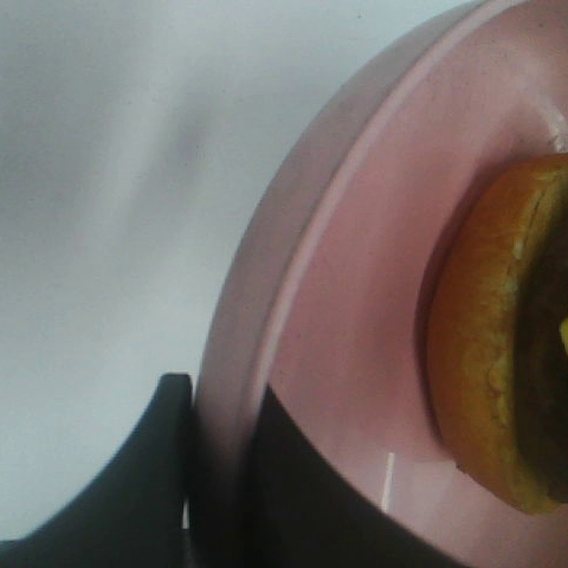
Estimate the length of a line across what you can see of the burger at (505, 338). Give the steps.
Physical size ≈ 8.2 cm
Opposite edges: (505, 173), (505, 501)
Apparent size = 501 - 173 = 328 px
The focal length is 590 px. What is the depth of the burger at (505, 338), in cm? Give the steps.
Depth = focal length * physical size / apparent size = 590 * 8.2 / 328 = 14.8 cm
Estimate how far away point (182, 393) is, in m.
0.10
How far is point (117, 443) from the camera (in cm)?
25.5
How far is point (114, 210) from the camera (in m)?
0.24
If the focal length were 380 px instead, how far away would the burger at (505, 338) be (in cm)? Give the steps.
Depth = focal length * physical size / apparent size = 380 * 8.2 / 328 = 9.5 cm
